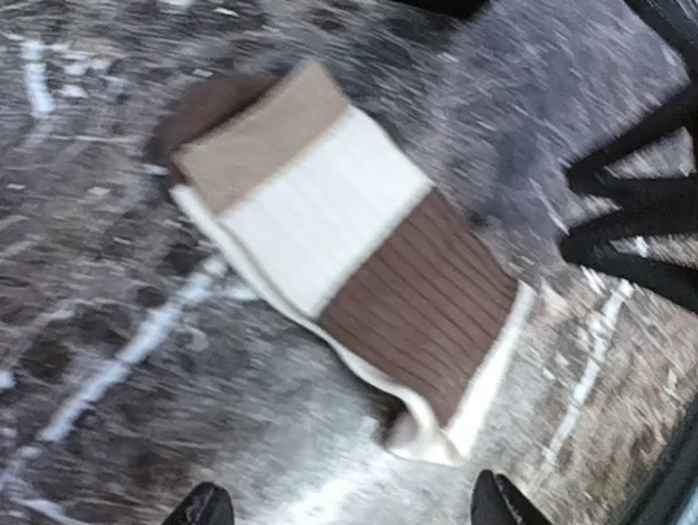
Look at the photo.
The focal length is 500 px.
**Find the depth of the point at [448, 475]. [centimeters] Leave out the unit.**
18.9

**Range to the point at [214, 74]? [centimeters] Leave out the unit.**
18.7

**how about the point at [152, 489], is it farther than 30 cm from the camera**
no

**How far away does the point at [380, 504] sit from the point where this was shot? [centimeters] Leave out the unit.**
17.5

